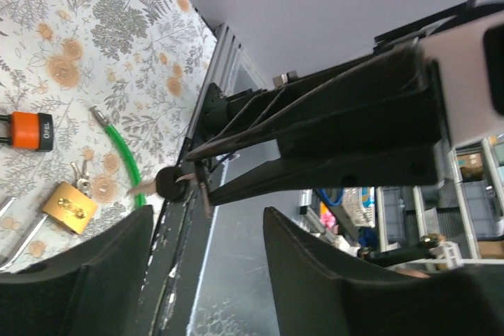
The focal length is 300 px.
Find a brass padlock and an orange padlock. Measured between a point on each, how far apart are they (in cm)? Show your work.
Brass padlock: pixel (69, 206), depth ≈ 37.2 cm
Orange padlock: pixel (29, 131), depth ≈ 34.6 cm
Offset in the image plane ≈ 9.7 cm
Depth offset = 37.2 - 34.6 = 2.6 cm
Straight-line distance = √(offset in the image plane² + depth offset²) = √(9.7² + 2.6²) = 10.0 cm
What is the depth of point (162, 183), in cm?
19.2
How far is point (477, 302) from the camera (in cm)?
3.3
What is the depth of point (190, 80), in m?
0.631
